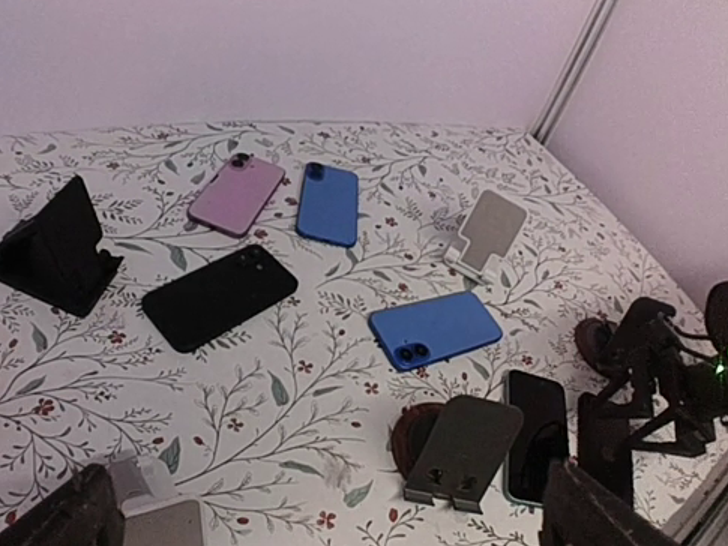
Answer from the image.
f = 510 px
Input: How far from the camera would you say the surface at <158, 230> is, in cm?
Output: 50.1
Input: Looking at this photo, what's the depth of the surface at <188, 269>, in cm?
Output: 48.0
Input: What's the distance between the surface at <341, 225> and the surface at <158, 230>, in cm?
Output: 20.7
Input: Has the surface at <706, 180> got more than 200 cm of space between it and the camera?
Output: nope
